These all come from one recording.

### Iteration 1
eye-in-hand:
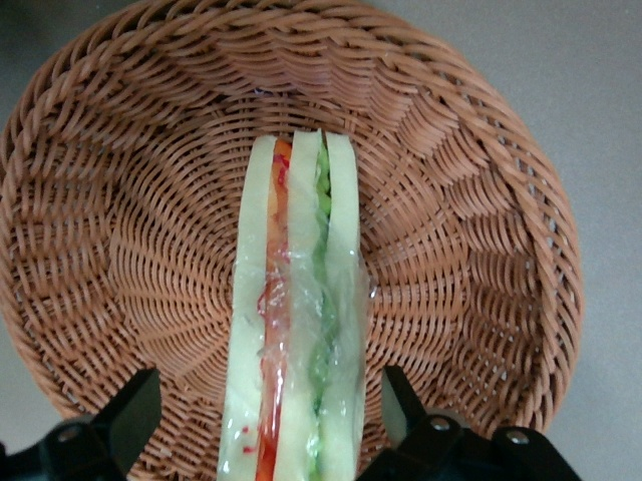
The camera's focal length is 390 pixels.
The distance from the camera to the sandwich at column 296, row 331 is 0.136 meters.
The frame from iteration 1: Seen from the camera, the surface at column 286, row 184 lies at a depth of 0.165 meters.

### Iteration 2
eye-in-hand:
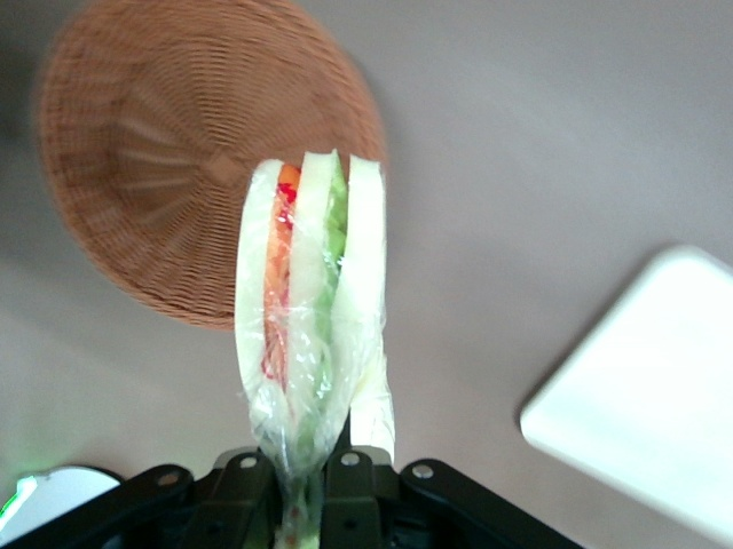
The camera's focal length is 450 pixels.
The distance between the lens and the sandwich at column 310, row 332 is 0.128 meters.
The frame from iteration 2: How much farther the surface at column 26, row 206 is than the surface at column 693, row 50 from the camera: 0.087 meters.
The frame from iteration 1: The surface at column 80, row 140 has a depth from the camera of 0.191 meters.

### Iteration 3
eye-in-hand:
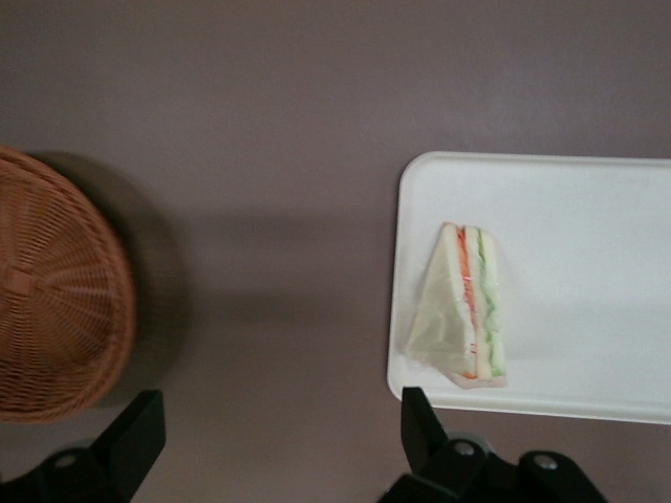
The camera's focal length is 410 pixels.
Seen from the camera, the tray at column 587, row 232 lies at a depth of 0.391 meters.
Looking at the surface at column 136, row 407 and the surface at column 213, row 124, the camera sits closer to the surface at column 136, row 407.
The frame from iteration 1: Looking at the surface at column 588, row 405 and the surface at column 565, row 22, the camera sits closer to the surface at column 565, row 22.

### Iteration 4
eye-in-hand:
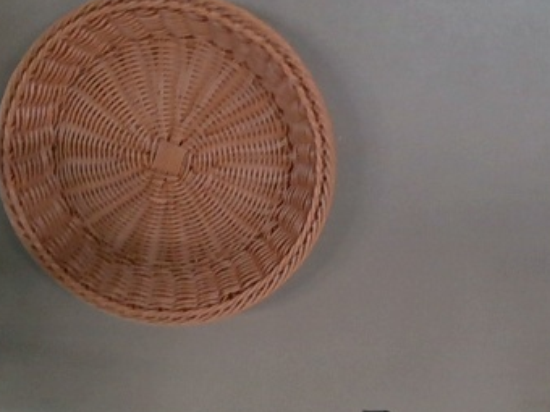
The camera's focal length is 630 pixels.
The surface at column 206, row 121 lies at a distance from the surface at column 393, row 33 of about 0.185 meters.
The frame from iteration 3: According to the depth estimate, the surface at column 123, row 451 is 0.115 meters from the camera.
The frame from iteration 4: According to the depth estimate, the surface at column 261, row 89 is 0.558 meters from the camera.
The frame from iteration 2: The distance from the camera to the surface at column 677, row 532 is 0.573 meters.
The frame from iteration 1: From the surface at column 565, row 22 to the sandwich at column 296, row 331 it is 0.181 meters.
